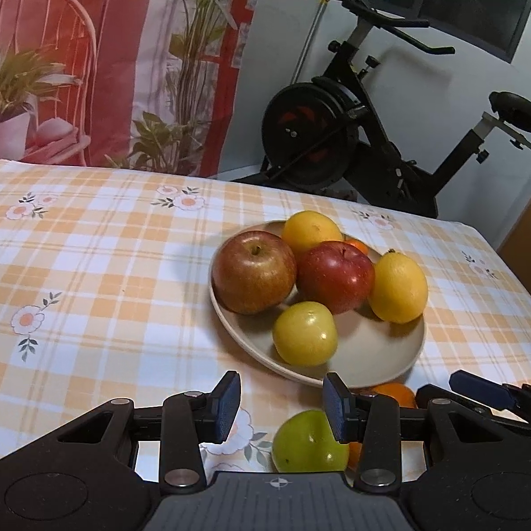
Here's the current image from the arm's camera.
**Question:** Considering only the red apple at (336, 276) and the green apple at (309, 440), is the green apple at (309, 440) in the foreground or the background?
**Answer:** the foreground

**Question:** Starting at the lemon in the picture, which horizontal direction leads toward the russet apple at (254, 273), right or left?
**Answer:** left

